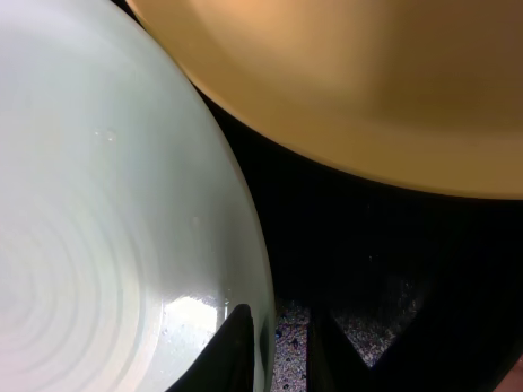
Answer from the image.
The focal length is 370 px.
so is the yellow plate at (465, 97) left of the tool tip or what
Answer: No
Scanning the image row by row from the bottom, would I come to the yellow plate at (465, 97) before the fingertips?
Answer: No
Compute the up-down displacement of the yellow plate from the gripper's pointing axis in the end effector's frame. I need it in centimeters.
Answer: Up 5.7 cm
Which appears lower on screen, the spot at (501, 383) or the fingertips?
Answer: The spot at (501, 383)
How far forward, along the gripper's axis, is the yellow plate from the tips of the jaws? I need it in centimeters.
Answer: Roughly 1.9 cm
